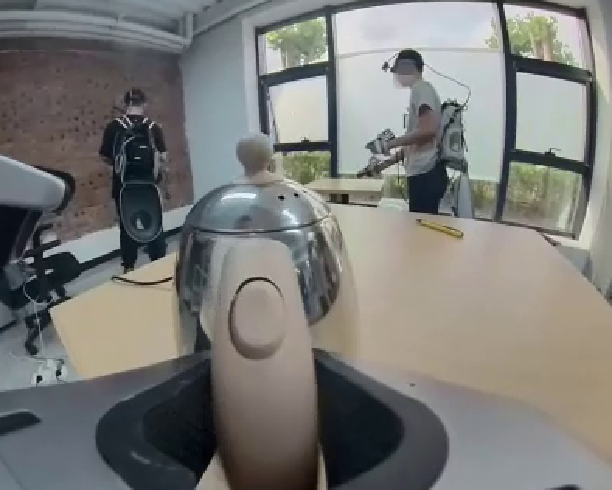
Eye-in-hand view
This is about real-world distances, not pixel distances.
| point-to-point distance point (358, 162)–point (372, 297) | 224.9 cm |
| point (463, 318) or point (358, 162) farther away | point (358, 162) |
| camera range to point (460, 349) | 26.9 cm |
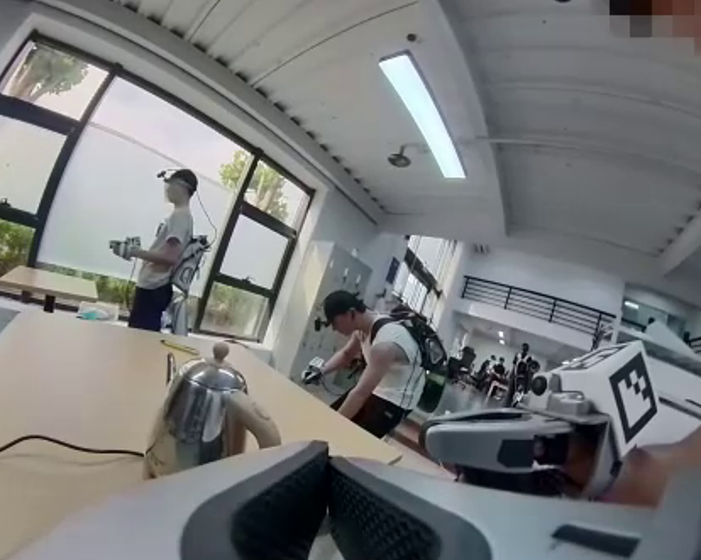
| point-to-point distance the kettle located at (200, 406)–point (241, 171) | 289.4 cm |
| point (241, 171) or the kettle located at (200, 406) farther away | point (241, 171) |
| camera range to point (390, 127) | 227.1 cm |
